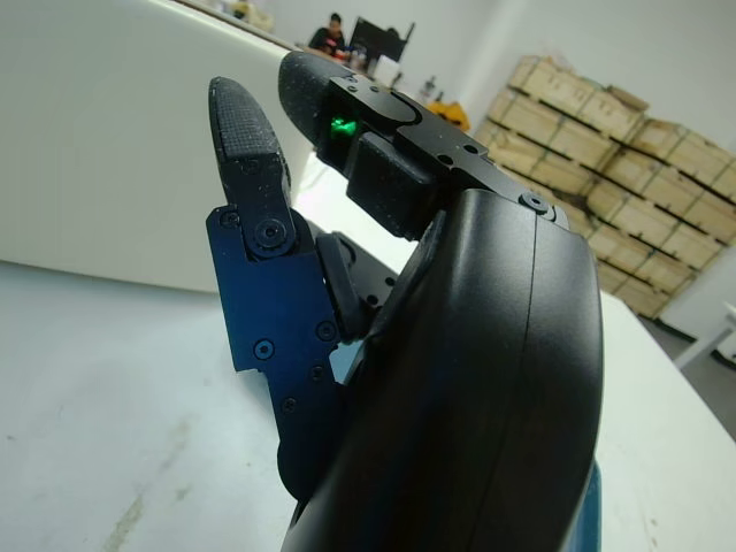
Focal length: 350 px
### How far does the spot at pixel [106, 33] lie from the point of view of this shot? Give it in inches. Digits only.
5.7

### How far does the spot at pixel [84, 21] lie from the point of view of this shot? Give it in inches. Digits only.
5.5

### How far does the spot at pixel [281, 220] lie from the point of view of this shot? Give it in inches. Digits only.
3.0

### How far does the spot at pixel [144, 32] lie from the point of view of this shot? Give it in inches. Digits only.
5.9

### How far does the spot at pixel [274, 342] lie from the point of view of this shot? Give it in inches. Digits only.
2.9

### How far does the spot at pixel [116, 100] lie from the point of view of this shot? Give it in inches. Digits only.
6.4

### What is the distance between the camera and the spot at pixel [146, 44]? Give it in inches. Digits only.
6.0

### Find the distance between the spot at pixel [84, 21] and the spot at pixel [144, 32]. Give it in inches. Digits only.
0.9

